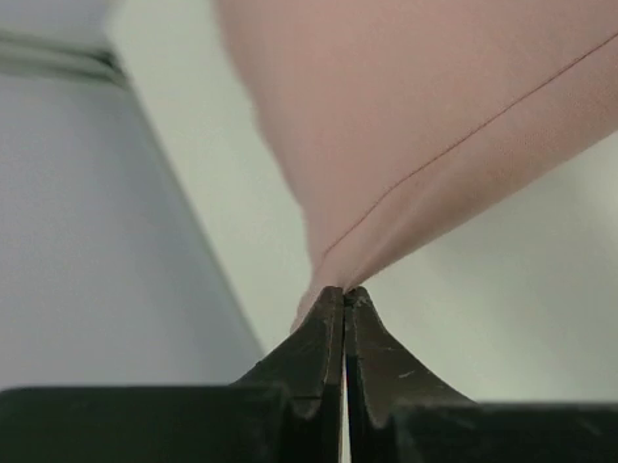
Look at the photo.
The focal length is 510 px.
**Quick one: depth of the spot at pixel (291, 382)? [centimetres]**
About 8.1 cm.

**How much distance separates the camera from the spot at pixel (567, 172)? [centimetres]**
About 27.1 cm.

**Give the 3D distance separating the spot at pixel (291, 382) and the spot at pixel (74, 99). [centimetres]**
About 58.8 cm.

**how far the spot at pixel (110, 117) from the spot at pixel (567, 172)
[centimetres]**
About 50.1 cm.

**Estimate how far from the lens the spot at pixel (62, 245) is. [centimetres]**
About 46.8 cm.

